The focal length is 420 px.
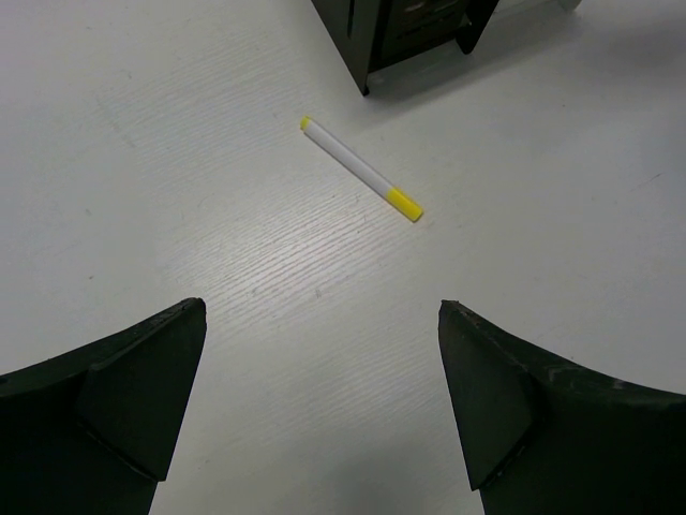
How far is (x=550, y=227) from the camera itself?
338mm

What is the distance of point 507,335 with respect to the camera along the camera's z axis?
0.340ft

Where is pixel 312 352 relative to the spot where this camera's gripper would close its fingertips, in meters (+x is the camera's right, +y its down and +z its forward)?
(-0.011, 0.051, 0.163)

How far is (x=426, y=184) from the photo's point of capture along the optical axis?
1.119 ft

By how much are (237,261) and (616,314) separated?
299mm

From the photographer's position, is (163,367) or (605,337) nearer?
(163,367)

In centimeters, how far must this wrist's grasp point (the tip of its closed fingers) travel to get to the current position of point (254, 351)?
17.8

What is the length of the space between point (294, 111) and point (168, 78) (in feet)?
0.358

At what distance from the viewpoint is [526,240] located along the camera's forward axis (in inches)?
13.21

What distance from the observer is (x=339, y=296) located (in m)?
0.321

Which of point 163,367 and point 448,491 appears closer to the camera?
point 163,367

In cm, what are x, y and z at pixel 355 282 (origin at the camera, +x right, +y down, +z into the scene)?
(1.6, 1.6, 32.4)

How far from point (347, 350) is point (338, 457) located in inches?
2.99

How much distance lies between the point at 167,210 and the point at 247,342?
12.1 centimetres

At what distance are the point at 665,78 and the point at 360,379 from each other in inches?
14.68

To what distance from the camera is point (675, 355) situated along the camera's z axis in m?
0.323

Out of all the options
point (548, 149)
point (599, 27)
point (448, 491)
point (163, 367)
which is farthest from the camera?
point (599, 27)

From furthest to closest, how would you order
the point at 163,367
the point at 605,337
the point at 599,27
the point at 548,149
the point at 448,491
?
the point at 599,27 > the point at 548,149 > the point at 605,337 > the point at 448,491 > the point at 163,367

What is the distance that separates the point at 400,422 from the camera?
306mm

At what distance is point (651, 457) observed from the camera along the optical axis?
5.2 centimetres

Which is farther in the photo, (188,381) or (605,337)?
(605,337)

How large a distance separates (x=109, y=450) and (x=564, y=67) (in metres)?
0.429

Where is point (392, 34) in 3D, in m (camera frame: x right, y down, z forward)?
(0.043, -0.168, 0.310)

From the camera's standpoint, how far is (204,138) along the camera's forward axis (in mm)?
341

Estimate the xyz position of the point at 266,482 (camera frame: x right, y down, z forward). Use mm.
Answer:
(-48, 156, 295)

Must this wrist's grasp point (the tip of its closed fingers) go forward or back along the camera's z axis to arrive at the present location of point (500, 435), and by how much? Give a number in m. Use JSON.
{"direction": "back", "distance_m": 0.057}

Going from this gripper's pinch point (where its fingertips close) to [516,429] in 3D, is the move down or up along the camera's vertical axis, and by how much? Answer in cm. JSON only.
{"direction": "down", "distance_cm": 1.7}
